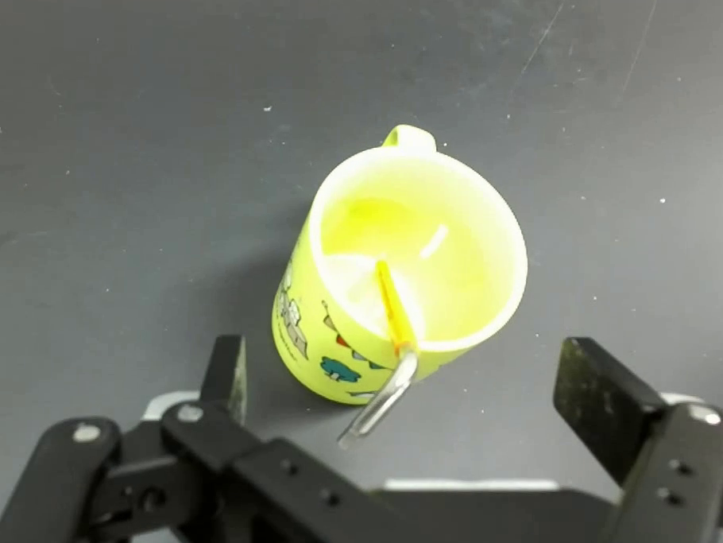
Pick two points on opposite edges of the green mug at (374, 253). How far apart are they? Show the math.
True size ~ 8.1 cm
Edge pixels: (325, 179), (447, 362)
Apparent size = sqrt((447 - 325)**2 + (362 - 179)**2) = 220 px
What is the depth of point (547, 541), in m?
0.084
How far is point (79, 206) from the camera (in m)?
0.307
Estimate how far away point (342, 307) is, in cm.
20.1
